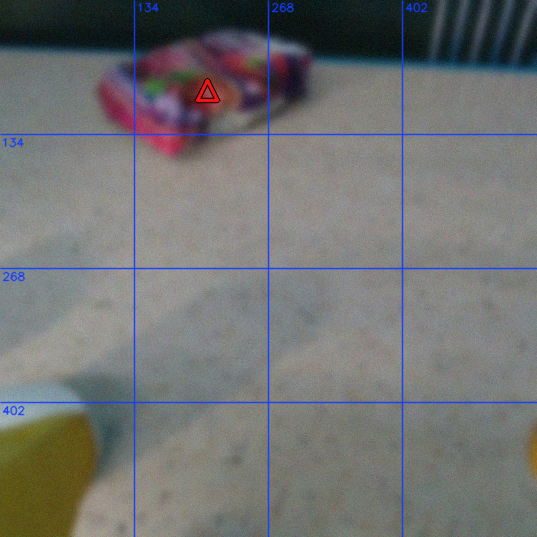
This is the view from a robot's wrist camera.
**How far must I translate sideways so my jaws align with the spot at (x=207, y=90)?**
Left 6.3cm

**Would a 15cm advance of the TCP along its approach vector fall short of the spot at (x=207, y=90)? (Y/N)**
Y

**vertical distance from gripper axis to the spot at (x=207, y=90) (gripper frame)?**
Up 5.4cm

